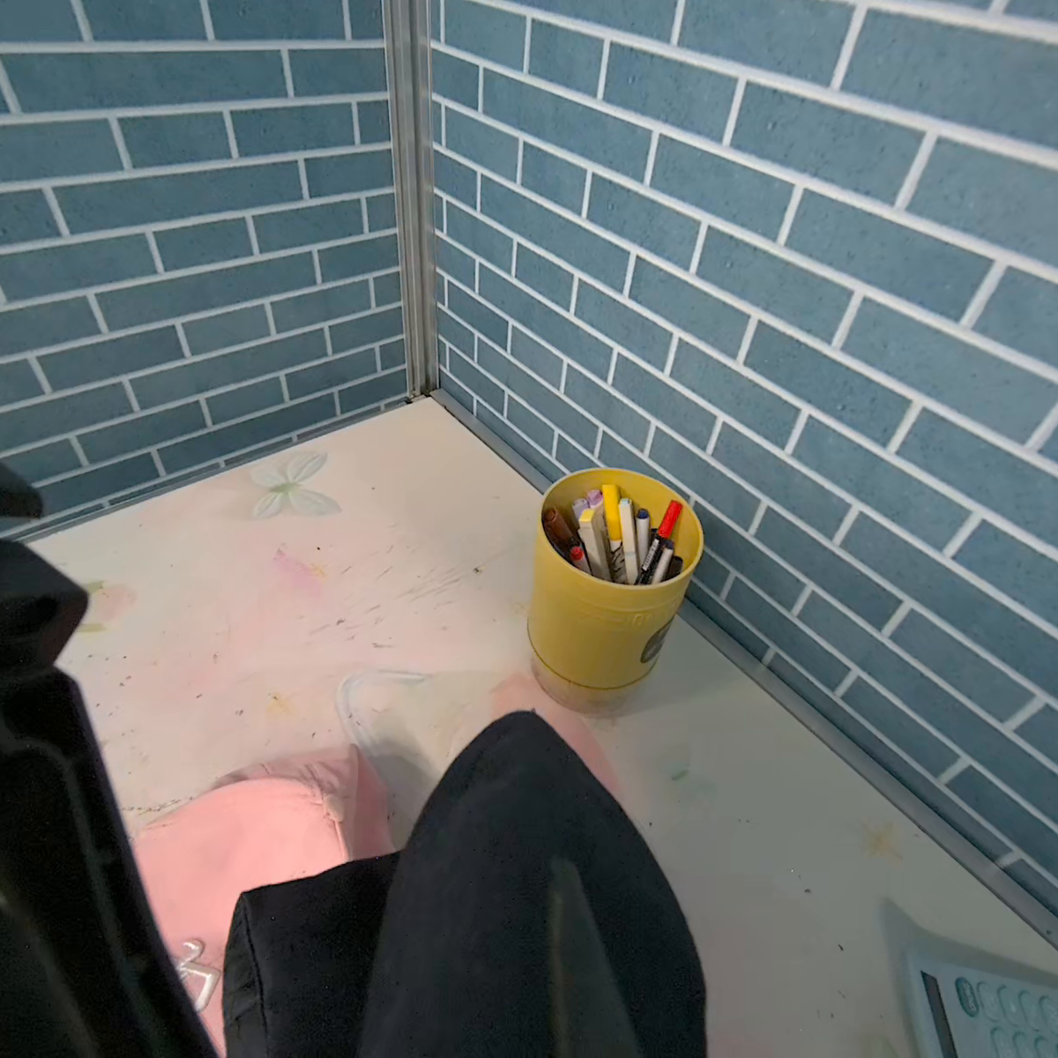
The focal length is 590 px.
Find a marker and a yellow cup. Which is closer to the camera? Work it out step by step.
Marker: at (627, 512), depth ≈ 45.3 cm
Yellow cup: at (598, 622), depth ≈ 41.0 cm
Depths: 41.0 < 45.3
Closer to the camera: yellow cup
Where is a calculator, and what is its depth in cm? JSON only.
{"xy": [979, 1011], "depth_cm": 36.0}
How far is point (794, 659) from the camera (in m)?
0.535
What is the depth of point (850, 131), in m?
0.350
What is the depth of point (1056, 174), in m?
0.292
